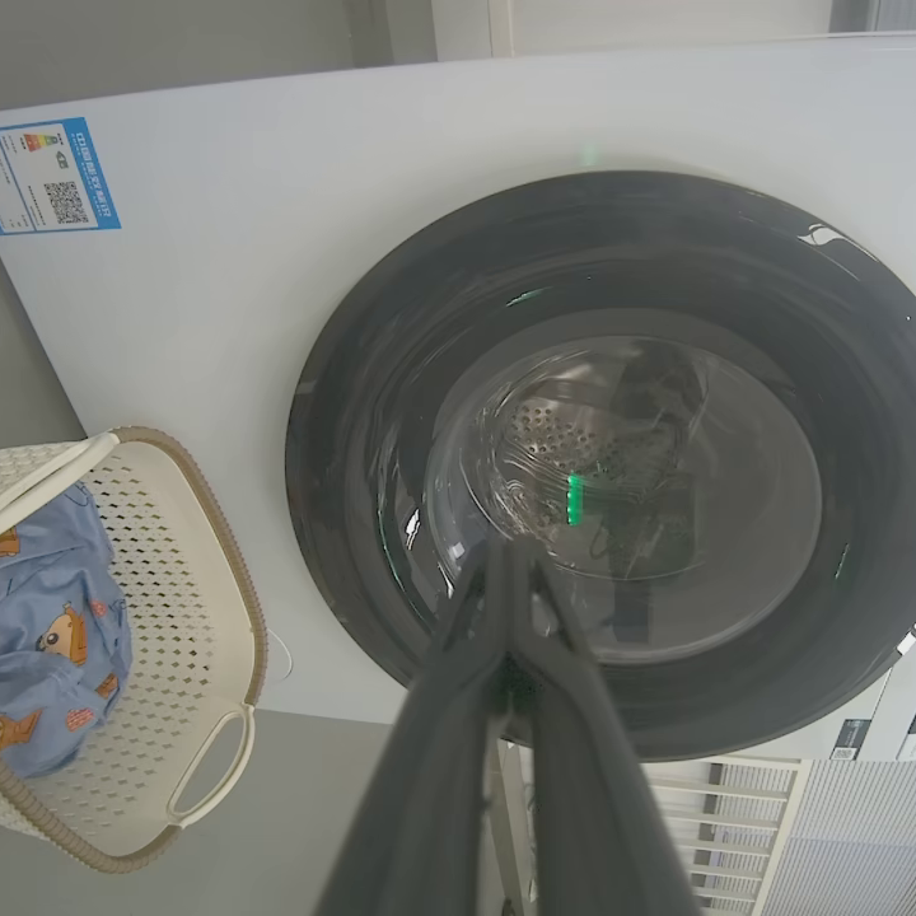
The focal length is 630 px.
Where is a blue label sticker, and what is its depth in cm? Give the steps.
Location: (31, 160)
Edges: (30, 123), (44, 230)
Size in the image = sqrt((44 - 30)^2 + (230 - 123)^2) = 108 px
Real size ≈ 6.3 cm
Depth = focal length * real size / size in the image = 630 * 6.3 / 108 = 36.8 cm
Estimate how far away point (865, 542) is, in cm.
42.0
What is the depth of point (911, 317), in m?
0.331
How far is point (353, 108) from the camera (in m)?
0.334
